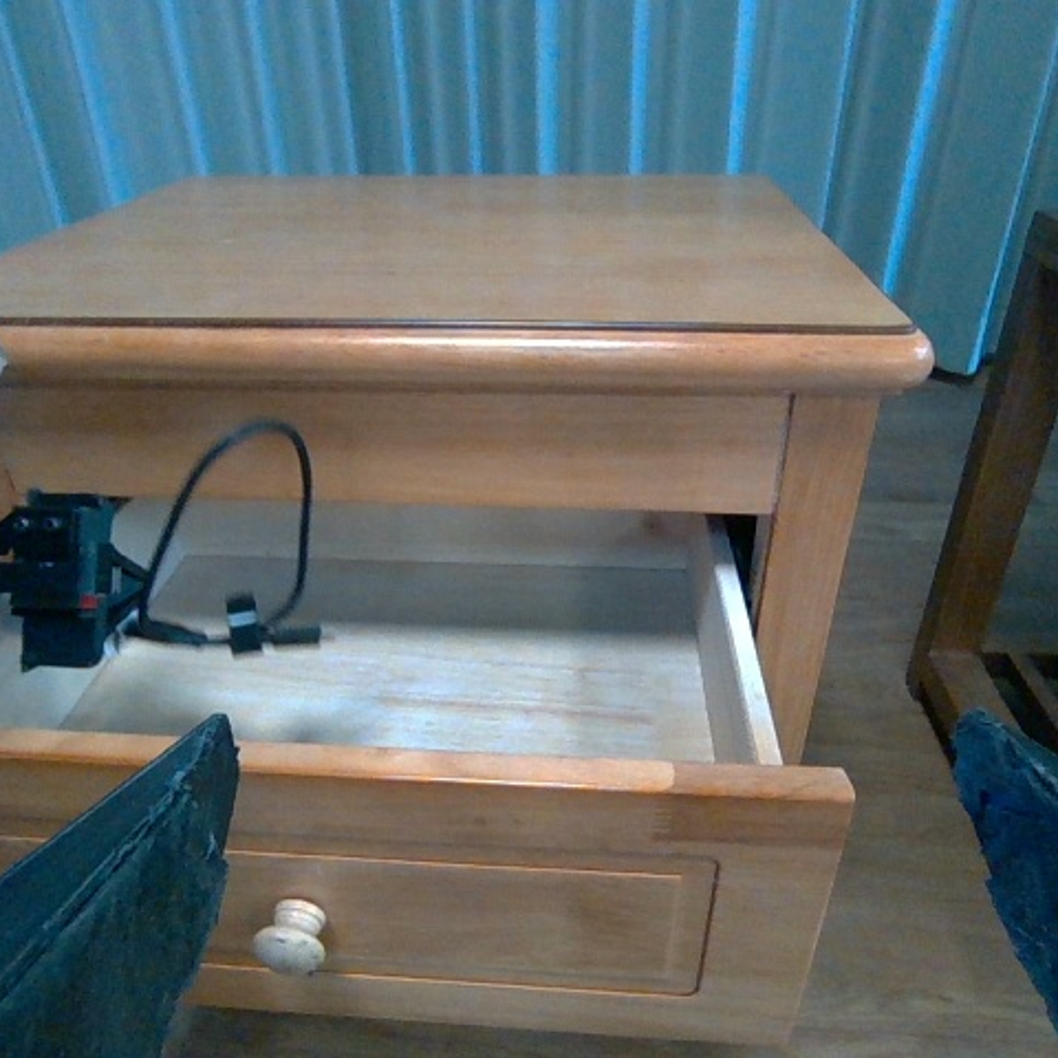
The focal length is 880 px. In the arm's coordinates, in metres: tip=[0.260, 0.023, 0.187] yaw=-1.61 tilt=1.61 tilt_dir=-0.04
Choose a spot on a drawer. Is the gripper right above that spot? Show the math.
Drawer: at (468, 776)
Spot straight below the gripper: below the picture
Error right in the picture ~ -0.025 m
Error up in the picture ~ 0.129 m
Picture right, in the arm's axes = (cos(yaw), sin(yaw)) = (cos(-1.61), sin(-1.61)) = (-0.039, -0.999)
Picture up, in the arm's axes = (-sin(yaw), cos(yaw)) = (0.999, -0.039)
Move = error right * picture right + error up * picture up = -0.025 * (-0.039, -0.999) + 0.129 * (0.999, -0.039) = (0.130, 0.020) m
Goal = tip + move = (0.260, 0.023) + (0.130, 0.020) = (0.390, 0.043) m
Length of the move = sqrt(0.130**2 + 0.020**2) = 0.132 m
Lined up (within 0.02 m)? 0.132 >= 0.02, so no
